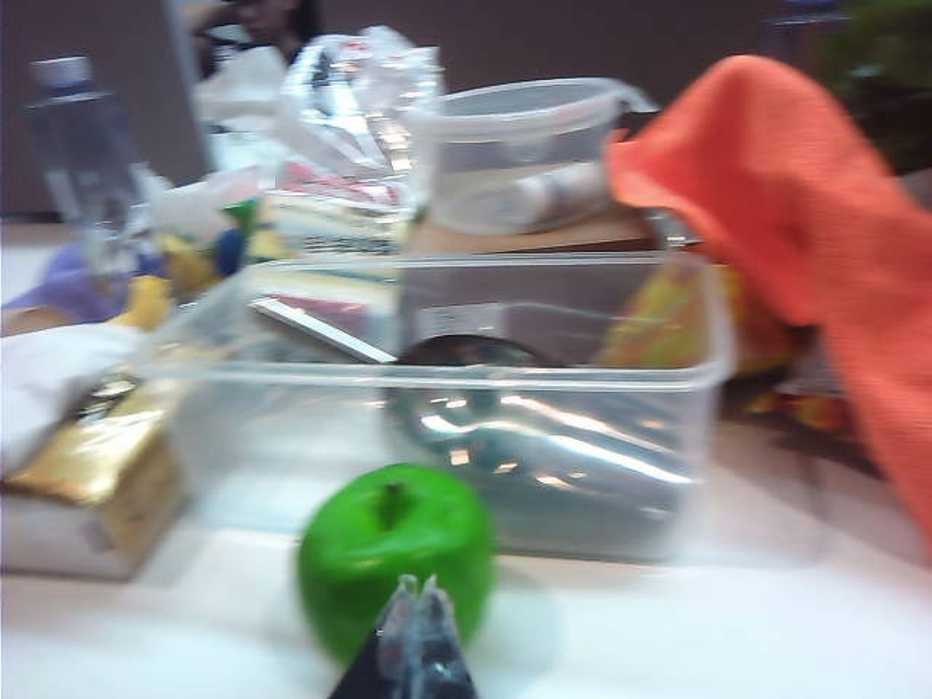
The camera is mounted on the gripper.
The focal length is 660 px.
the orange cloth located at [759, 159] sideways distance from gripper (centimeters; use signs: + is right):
14.7
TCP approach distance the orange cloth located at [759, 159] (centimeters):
27.6
